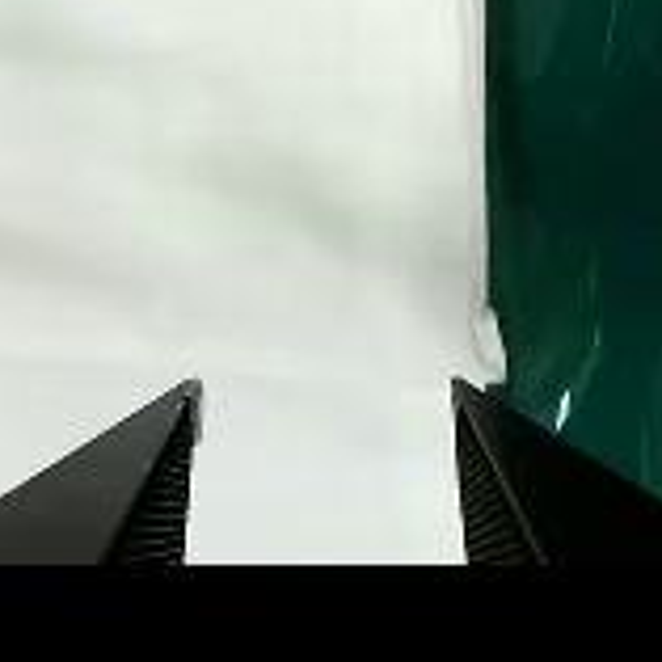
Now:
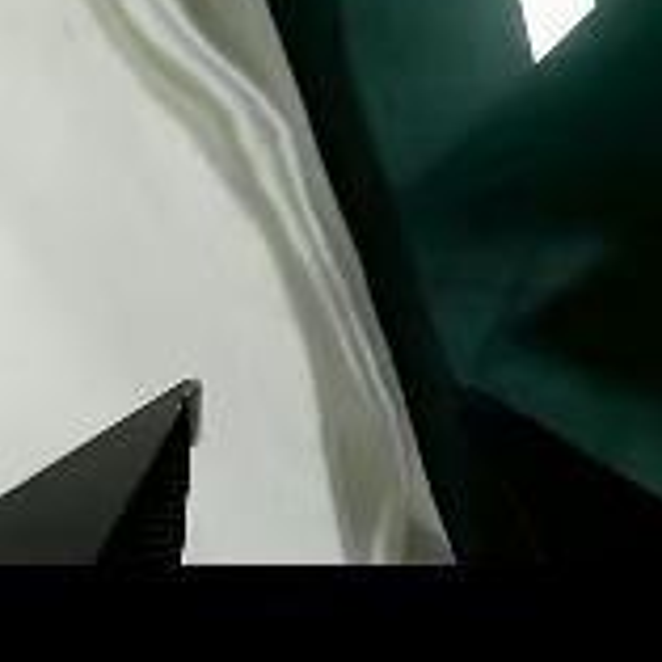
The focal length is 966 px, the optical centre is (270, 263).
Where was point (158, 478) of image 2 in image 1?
on the gripper
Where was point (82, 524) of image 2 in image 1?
on the gripper
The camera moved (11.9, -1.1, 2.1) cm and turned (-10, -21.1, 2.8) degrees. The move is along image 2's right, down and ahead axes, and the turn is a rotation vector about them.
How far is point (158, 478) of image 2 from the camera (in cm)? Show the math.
Same point in image 1: it moves with the camera, so can't triangulate
Depth by eye ≈ 13.6 cm
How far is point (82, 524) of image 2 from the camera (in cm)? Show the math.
Same point in image 1: it moves with the camera, so can't triangulate
Depth by eye ≈ 11.2 cm
